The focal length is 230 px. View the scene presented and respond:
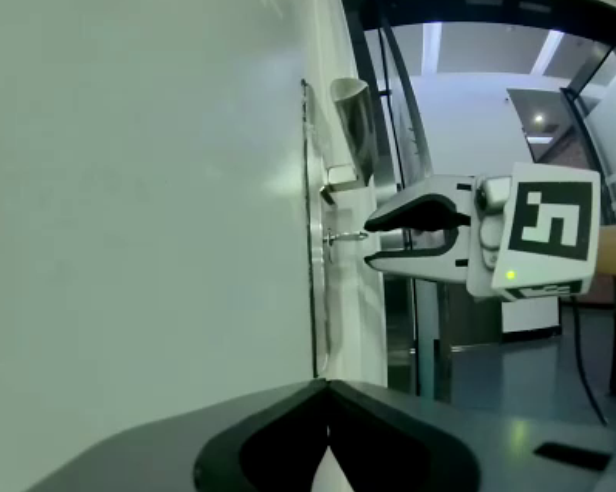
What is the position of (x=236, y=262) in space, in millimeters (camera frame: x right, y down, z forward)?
(-37, 9, 120)

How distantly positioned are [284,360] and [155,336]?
0.103 meters

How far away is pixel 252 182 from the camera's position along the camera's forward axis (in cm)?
14.3

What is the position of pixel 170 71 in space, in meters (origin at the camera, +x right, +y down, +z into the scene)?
(-0.060, -0.076, 0.082)

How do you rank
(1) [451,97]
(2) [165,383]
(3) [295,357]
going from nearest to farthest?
(2) [165,383], (3) [295,357], (1) [451,97]

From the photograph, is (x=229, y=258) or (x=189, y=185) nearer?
(x=189, y=185)

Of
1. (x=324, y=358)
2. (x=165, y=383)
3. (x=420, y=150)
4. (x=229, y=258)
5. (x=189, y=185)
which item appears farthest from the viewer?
(x=420, y=150)

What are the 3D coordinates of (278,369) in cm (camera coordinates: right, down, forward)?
(-2.0, 8.2, 14.2)

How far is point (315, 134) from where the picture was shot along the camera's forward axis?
249 mm

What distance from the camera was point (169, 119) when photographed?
3.27 inches

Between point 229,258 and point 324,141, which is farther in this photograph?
point 324,141

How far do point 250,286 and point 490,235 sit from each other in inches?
7.16

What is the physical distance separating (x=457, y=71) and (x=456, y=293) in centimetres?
365.6

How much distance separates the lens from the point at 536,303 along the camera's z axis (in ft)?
7.373

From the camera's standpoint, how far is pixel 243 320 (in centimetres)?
11.8

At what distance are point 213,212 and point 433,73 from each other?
4630 millimetres

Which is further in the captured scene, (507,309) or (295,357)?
(507,309)

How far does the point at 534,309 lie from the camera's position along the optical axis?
7.357 ft

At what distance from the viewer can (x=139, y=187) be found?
0.232ft

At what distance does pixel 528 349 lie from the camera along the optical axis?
6.350 feet

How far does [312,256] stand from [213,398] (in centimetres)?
15.0

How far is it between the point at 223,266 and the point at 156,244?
1.48 inches

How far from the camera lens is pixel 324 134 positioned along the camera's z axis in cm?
29.0
